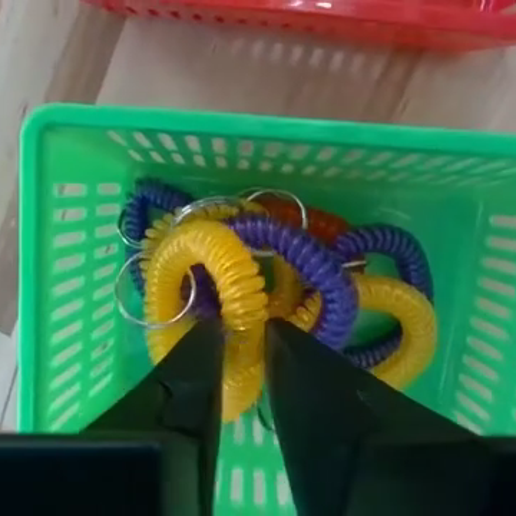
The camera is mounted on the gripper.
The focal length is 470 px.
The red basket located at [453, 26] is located 84 mm from the end effector's fingertips.
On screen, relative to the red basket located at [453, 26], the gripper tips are lower.
